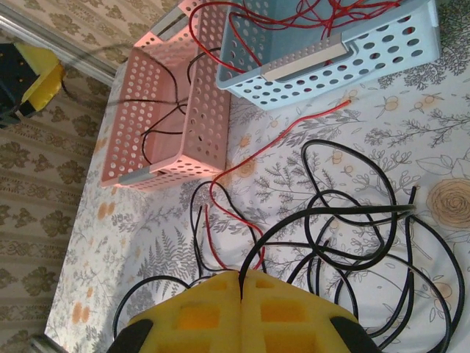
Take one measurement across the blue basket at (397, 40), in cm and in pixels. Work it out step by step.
True size: about 20.8 cm
Opposite edges: (219, 66), (439, 44)
Size in pixels = sqrt((439 - 219)^2 + (66 - 44)^2) = 221 px
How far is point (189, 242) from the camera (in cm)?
40.0
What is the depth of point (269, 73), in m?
0.27
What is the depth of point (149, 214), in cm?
48.7
